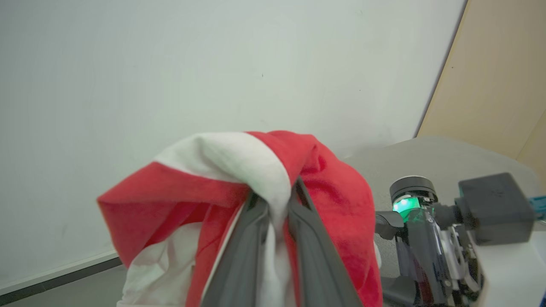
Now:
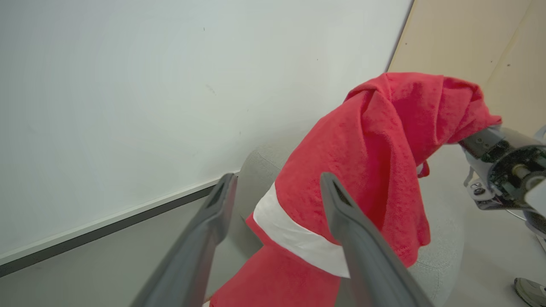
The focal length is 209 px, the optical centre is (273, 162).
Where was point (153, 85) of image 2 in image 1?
[220, 124]
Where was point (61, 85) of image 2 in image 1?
[156, 127]
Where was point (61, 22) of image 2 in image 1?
[160, 82]
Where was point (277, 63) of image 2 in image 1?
[322, 98]
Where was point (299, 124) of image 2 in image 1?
[342, 151]
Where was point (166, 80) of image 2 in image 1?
[230, 119]
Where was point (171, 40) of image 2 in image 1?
[236, 88]
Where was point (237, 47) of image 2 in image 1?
[287, 88]
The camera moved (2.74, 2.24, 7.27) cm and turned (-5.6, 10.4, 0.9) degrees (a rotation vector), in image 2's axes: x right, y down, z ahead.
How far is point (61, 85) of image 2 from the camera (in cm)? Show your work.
Match in image 1: (156, 127)
Lens distortion: too large to triangulate
Depth by eye: about 41.4 cm
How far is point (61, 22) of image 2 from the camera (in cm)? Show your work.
Match in image 1: (160, 82)
Lens distortion: too large to triangulate
Depth by eye: about 37.3 cm
